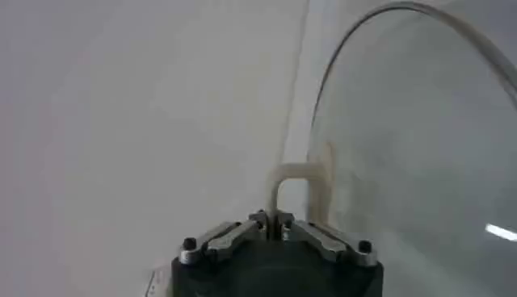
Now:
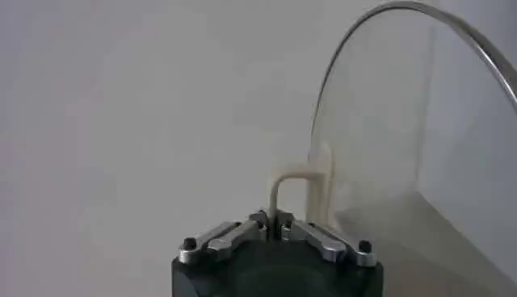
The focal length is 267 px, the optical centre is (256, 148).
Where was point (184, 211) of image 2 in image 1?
out of view
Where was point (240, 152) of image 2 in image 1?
[58, 169]
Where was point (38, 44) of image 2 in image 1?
out of view
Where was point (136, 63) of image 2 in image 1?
out of view
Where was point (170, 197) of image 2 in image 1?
out of view
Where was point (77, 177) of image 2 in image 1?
out of view
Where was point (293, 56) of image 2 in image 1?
[137, 68]
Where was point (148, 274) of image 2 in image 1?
out of view
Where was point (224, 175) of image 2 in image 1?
[32, 195]
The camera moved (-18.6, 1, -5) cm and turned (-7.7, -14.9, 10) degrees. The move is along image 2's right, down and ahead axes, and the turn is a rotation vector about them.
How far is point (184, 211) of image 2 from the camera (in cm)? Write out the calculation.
Same point in image 1: out of view, so can't triangulate
Depth: about 70.6 cm
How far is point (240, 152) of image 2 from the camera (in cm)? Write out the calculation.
Same point in image 1: (58, 169)
Lens distortion: small
With the camera's turn undone = (58, 169) rotated by (7.7, 14.9, -10) degrees = (153, 156)
Parallax in x = 153 - 240 = -87 px
Pixels from centre = 153 - 256 = -103 px
Depth = (focal length * move right - pixels from centre * move ahead) / parallax = (267 * (-18.6) - (-103) * (-5)) / (-87) = (-4966.2 - 515) / (-87) = -5481.2 / (-87) = 63.0 cm
